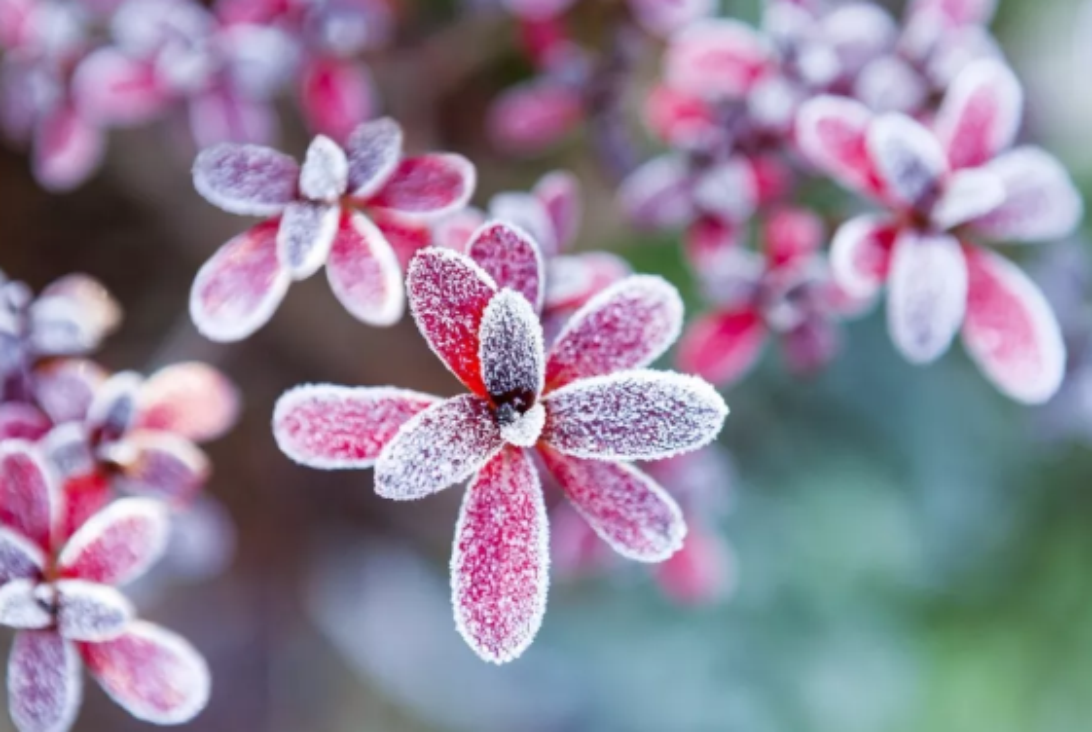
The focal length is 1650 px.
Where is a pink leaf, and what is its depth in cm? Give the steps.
Location: (501, 559)
Edges: (495, 662), (509, 448)
Apparent span = sqrt((509 - 495)^2 + (662 - 448)^2) = 214 px
Actual span ≈ 1.9 cm
Distance from the camera = focal length * actual span / apparent span = 1650 * 1.9 / 214 = 14.6 cm
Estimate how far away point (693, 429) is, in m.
0.14
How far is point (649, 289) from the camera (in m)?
0.15
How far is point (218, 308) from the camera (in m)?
0.16
